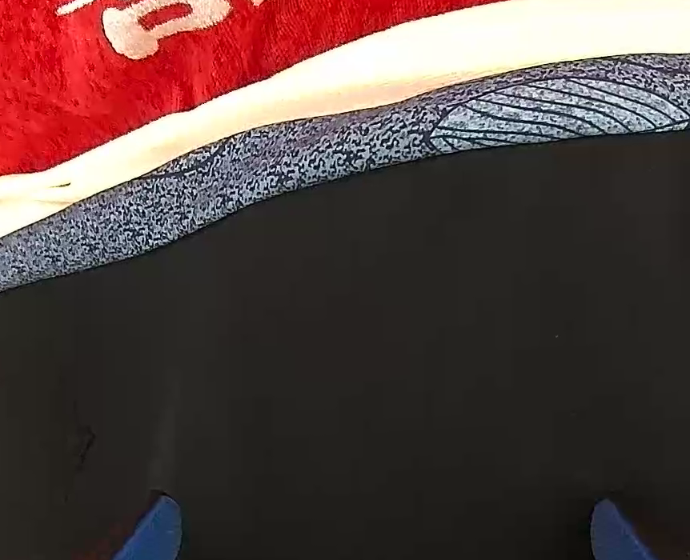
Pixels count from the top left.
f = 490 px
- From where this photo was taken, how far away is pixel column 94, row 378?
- 0.163 meters
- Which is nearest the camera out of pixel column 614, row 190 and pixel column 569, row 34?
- pixel column 614, row 190
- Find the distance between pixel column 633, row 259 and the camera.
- 0.121 meters
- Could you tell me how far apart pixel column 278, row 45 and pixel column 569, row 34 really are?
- 0.119 meters
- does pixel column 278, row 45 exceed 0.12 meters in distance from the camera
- yes
